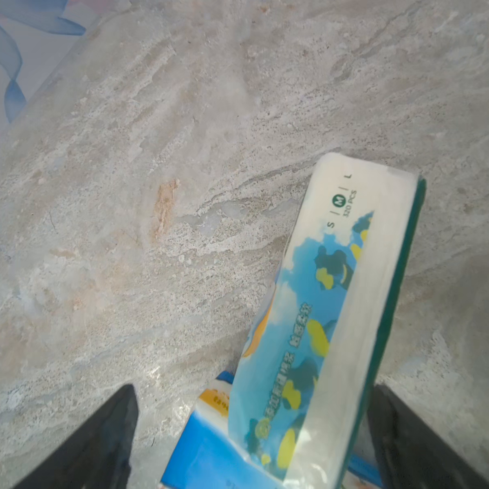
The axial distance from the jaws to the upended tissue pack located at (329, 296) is 1.7 in.
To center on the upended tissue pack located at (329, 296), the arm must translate right.
